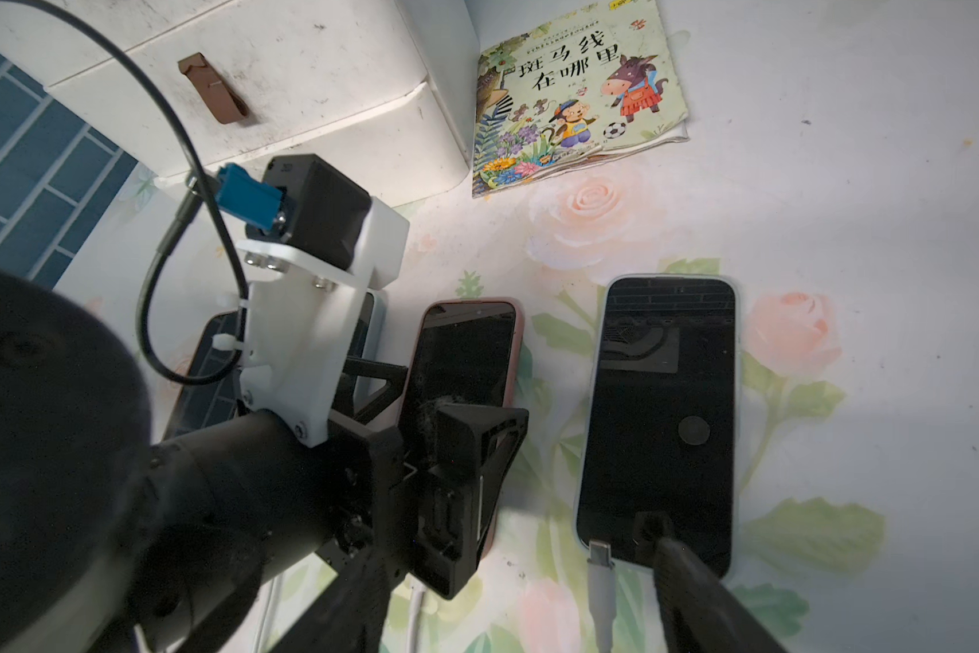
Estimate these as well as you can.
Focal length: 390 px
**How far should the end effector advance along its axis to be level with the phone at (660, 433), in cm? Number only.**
9.8

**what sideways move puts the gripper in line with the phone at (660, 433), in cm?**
right: 7.6

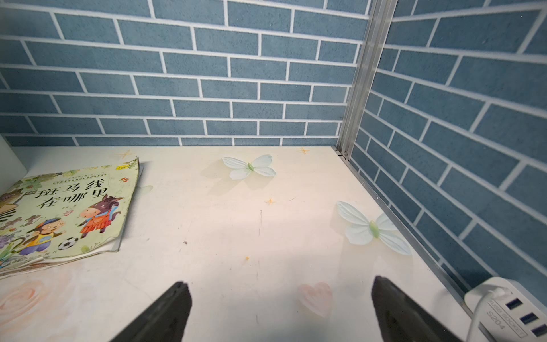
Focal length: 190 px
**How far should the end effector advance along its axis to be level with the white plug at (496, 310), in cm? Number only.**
6.4

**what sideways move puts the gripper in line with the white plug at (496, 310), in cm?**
right: 23.7

